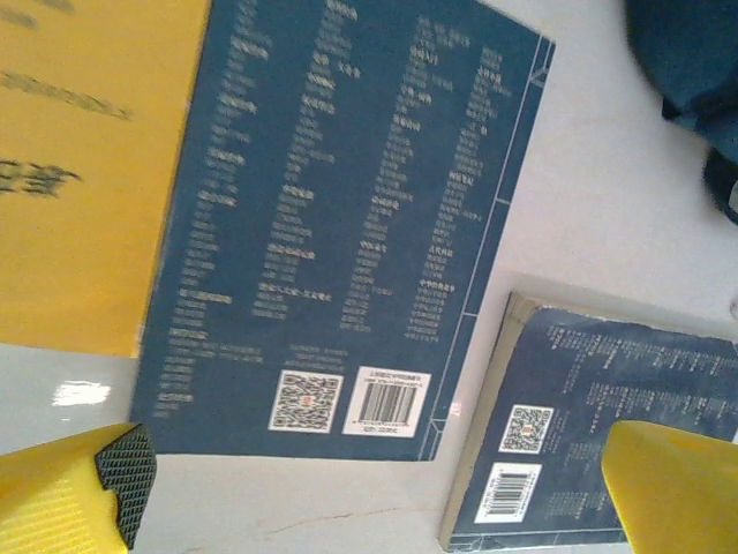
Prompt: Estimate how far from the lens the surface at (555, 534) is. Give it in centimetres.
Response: 24.1 centimetres

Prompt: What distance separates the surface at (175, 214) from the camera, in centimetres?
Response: 14.2 centimetres

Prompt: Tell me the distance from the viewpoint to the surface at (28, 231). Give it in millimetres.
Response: 129 millimetres

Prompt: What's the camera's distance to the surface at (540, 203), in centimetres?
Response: 20.2 centimetres

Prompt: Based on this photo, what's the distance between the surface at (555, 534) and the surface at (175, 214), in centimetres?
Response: 24.7 centimetres

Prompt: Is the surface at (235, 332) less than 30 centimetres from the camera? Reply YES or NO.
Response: YES

